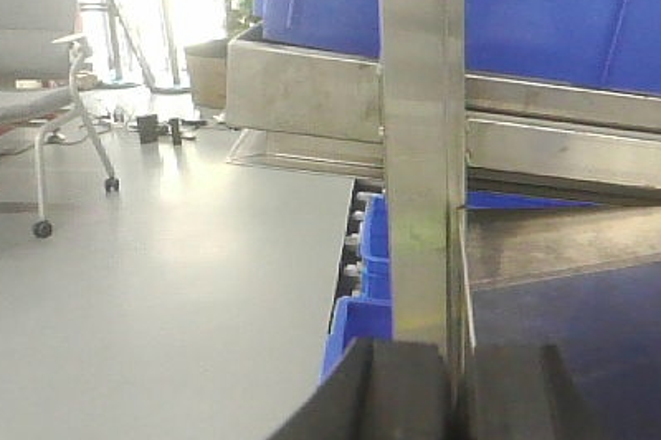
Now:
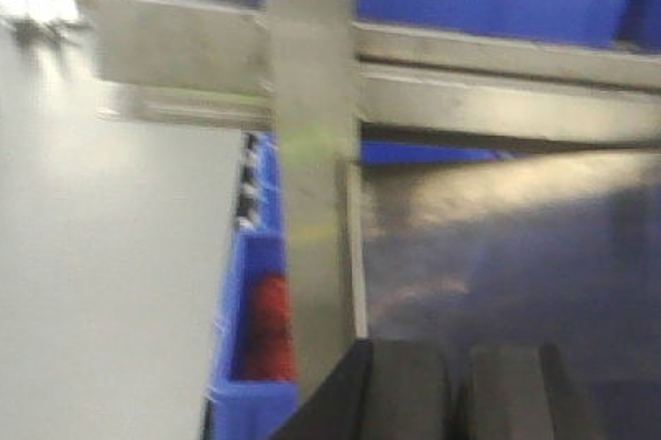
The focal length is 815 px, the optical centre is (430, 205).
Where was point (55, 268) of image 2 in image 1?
[162, 343]
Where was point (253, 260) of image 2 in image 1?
[356, 325]
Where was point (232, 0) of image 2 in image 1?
[350, 54]
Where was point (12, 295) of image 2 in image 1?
[120, 367]
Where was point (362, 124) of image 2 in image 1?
[470, 171]
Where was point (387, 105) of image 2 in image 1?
[495, 149]
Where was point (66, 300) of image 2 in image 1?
[171, 373]
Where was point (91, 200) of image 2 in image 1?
[198, 281]
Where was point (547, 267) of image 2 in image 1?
out of view
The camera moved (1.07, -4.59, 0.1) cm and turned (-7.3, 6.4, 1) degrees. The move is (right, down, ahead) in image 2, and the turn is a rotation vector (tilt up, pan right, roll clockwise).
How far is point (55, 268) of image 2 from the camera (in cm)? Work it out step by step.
In image 1: (162, 343)
Lens distortion: small
With the camera's turn undone = (162, 343) rotated by (7.3, -6.4, -1) degrees = (63, 247)
Disparity in y = 247 − 268 = -21 px
Pixels from centre = 247 − 205 = 42 px
Depth = (focal length × move down − pixels from centre × move ahead) / disparity = (815 × (-4.59) − 42 × 0.1) / (-21) = (-3740.85 − 4.2) / (-21) = -3745.05 / (-21) = 178.3 cm
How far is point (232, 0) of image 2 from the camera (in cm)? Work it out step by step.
In image 1: (350, 54)
Lens distortion: small
With the camera's turn undone = (350, 54) rotated by (7.3, -6.4, -1) degrees = (249, -58)
Disparity in y = -58 − 0 = -58 px
Pixels from centre = -58 − 205 = -263 px
Depth = (focal length × move down − pixels from centre × move ahead) / disparity = (815 × (-4.59) − (-263) × 0.1) / (-58) = (-3740.85 − (-26.3)) / (-58) = -3714.55 / (-58) = 64.0 cm
